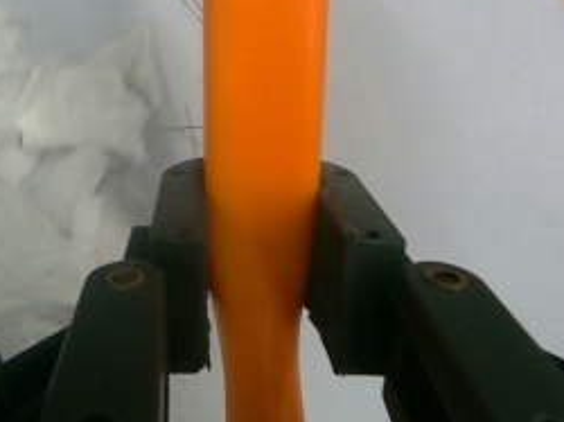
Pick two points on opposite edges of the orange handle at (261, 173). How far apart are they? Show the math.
Real size ≈ 2.0 cm
Edge pixels: (206, 173), (319, 173)
Size in the image = 319 - 206 = 113 px
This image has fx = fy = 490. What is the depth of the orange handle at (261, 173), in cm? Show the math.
Distance = focal length * real size / size in the image = 490 * 2.0 / 113 = 8.7 cm
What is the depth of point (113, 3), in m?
0.234
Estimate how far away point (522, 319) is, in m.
0.228
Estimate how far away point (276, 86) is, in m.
0.083
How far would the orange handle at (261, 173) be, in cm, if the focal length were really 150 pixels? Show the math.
Distance = focal length * real size / size in the image = 150 * 2.0 / 113 = 2.7 cm
